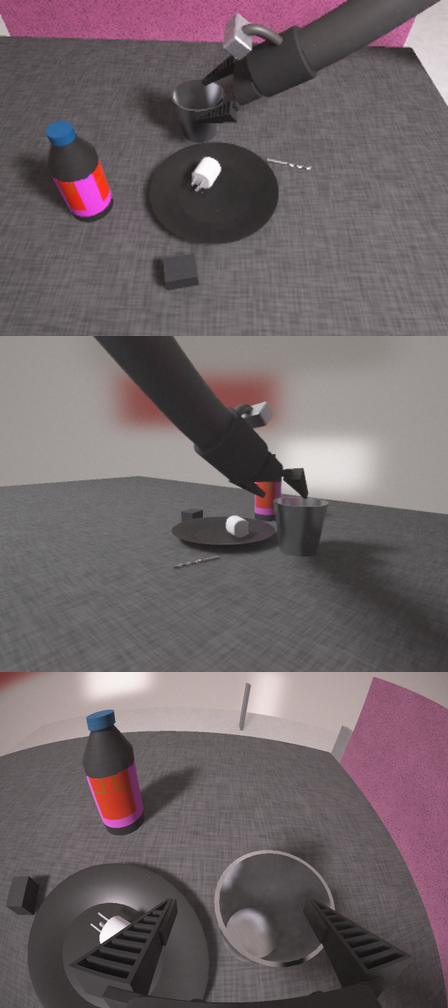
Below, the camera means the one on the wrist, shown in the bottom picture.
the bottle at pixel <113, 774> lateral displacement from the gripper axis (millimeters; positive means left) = 125
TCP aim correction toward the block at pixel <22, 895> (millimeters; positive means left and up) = [237, -29]
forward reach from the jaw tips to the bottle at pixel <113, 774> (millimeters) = 92
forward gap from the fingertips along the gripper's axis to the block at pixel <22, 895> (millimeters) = 21
